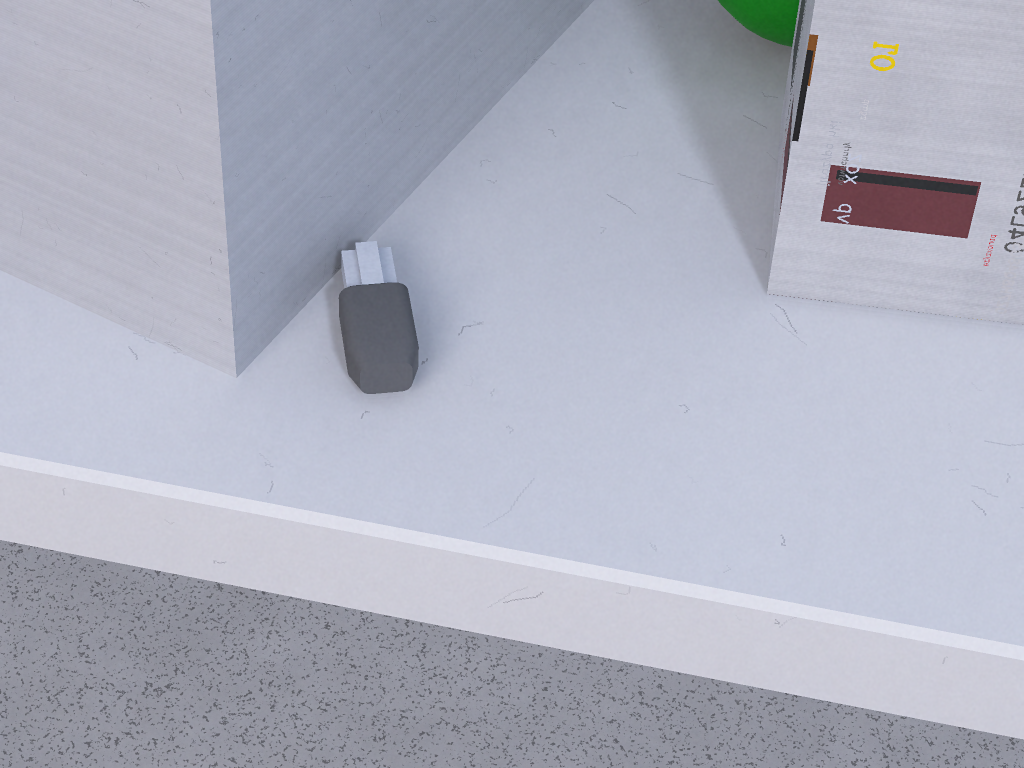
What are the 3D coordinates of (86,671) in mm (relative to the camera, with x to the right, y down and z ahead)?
(-251, 170, 1330)

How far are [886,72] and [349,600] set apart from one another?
0.537 feet

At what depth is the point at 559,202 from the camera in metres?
0.554

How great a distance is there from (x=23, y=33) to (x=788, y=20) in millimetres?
201

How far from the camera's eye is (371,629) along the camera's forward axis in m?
1.360

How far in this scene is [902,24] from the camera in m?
0.473

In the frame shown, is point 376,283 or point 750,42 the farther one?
point 750,42

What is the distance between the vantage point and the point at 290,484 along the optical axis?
0.486 m

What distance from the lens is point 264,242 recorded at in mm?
494

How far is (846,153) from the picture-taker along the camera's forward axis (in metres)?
0.500

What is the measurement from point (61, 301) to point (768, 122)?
0.610ft

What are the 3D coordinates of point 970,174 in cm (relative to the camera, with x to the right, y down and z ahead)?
(10.2, -4.6, 49.9)

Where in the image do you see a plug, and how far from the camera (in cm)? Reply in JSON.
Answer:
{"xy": [376, 321], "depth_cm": 50.4}

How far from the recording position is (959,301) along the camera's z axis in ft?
1.726

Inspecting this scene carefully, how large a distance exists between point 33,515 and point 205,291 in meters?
0.063

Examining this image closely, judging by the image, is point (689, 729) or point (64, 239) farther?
point (689, 729)

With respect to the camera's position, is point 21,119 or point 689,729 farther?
point 689,729

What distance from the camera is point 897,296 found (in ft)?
1.731
